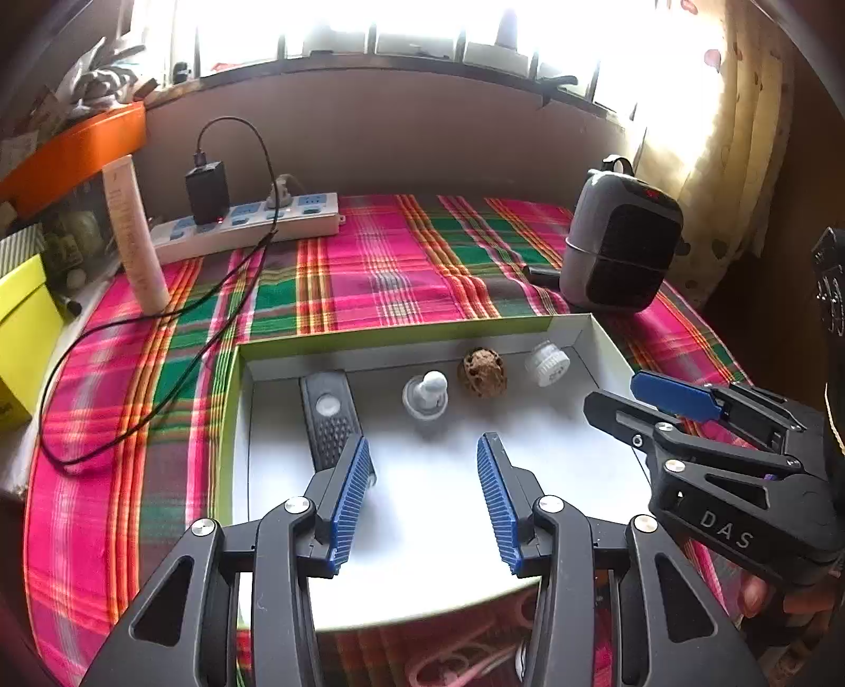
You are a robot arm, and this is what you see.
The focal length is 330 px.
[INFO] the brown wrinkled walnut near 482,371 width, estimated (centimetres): 3.1
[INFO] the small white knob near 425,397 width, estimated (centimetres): 2.5
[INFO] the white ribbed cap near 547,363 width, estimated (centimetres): 2.7
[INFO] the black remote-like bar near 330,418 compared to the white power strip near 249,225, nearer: black remote-like bar
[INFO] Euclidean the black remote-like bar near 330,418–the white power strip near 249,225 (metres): 0.256
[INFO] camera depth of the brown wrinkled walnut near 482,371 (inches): 7.2
